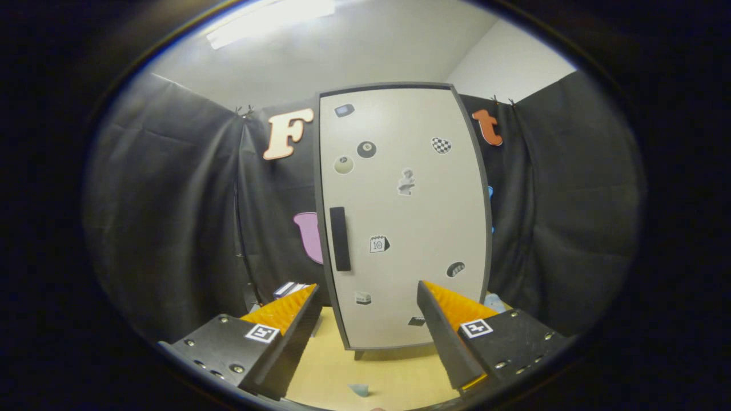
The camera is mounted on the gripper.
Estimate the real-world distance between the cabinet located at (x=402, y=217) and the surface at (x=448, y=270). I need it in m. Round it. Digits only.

0.17

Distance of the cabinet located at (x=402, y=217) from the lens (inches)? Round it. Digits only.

15

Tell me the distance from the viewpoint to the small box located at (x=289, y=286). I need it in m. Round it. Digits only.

0.64

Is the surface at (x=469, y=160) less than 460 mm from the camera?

yes

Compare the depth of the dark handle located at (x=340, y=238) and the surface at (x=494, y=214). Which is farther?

surface at (x=494, y=214)

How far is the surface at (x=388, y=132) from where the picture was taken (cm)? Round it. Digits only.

36

